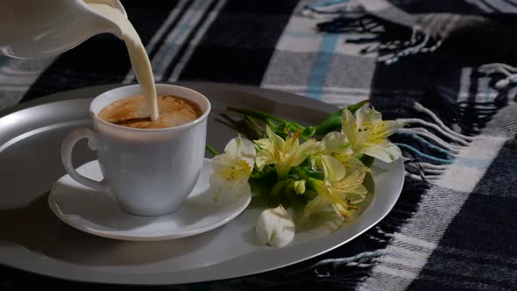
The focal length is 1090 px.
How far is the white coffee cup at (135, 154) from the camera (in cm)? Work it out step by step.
Opposite edges: (61, 149), (205, 149)
Actual size ~ 10.3 cm
Apparent size = 205 - 61 = 144 px
Depth = focal length * actual size / apparent size = 1090 * 10.3 / 144 = 78.0 cm
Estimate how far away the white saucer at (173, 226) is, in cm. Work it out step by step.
Opposite edges: (47, 200), (251, 198)
Actual size ~ 14.7 cm
Apparent size = sqrt((251 - 47)**2 + (200 - 198)**2) = 204 px
Depth = focal length * actual size / apparent size = 1090 * 14.7 / 204 = 78.5 cm
